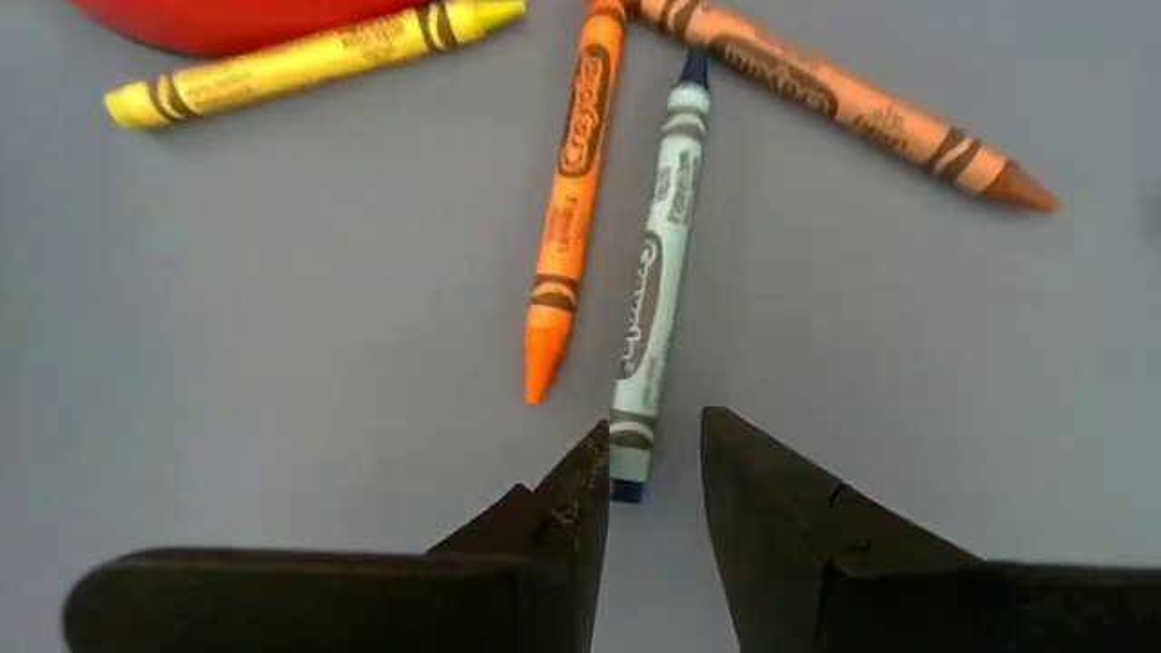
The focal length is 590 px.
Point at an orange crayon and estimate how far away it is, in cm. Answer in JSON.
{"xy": [566, 216], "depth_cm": 11.6}
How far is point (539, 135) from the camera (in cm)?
12.4
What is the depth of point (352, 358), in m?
0.122
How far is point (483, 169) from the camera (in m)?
0.124
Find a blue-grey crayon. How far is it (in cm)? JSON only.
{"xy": [657, 272], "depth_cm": 11.3}
